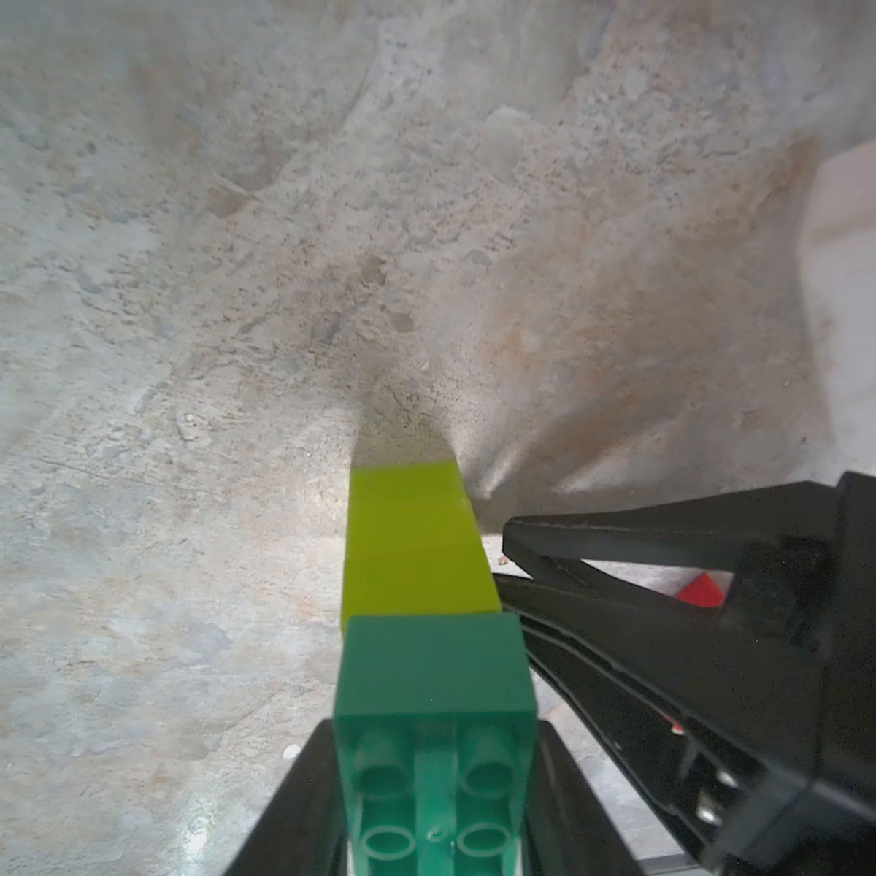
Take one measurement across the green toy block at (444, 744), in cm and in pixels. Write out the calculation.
Real size ≈ 2.8 cm
Edge pixels: (336, 744), (533, 744)
Size in pixels = 533 − 336 = 197 px
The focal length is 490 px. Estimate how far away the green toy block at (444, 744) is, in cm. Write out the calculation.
Distance from the camera = focal length × real size / size in pixels = 490 × 2.8 / 197 = 7.0 cm
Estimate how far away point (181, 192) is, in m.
0.098
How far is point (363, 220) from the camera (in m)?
0.105
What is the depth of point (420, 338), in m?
0.120
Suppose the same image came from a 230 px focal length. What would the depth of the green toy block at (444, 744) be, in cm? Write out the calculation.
Distance from the camera = focal length × real size / size in pixels = 230 × 2.8 / 197 = 3.3 cm
